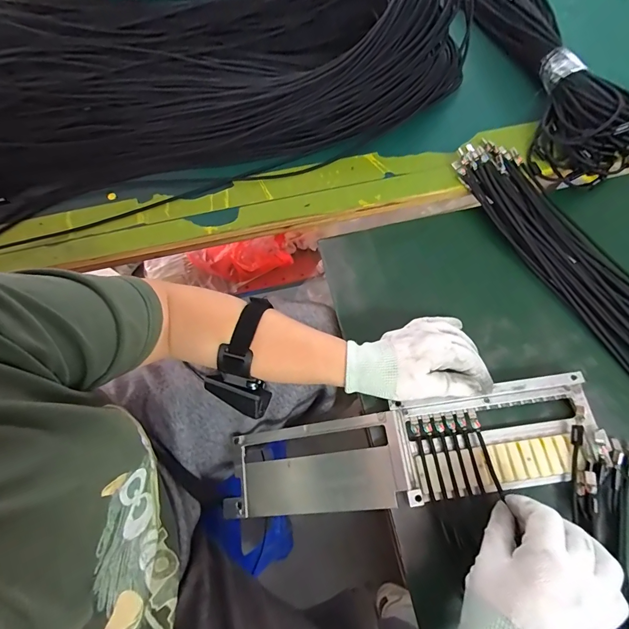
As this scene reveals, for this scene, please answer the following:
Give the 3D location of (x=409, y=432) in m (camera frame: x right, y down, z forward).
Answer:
(0.098, 0.123, 0.360)

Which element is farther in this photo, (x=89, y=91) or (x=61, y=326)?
(x=89, y=91)

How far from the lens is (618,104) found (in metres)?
0.404

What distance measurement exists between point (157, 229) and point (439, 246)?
1.169ft

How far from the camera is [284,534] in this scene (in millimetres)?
907

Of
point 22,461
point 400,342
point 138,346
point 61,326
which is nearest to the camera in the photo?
point 22,461

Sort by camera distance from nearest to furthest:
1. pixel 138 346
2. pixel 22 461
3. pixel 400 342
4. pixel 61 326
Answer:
1. pixel 22 461
2. pixel 61 326
3. pixel 138 346
4. pixel 400 342

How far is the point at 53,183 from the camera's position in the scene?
0.452 m

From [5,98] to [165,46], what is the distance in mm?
217

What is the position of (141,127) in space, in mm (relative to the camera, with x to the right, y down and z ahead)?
(-226, -244, 454)

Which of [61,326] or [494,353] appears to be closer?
[61,326]

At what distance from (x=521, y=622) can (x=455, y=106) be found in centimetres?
58.2

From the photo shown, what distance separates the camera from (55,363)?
8.85 inches

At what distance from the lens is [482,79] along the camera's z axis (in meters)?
0.520

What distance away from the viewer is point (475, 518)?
0.332 m

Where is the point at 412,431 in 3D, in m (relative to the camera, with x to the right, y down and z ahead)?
(0.101, 0.121, 0.358)

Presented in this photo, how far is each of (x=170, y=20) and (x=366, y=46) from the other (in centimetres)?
29.8

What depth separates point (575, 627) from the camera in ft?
0.755

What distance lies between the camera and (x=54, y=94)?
451 mm

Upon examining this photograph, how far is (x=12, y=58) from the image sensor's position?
46.9 centimetres

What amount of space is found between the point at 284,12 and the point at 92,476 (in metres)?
0.598

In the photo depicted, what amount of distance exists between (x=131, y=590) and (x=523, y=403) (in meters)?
0.386

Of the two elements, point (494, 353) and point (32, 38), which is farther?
point (32, 38)
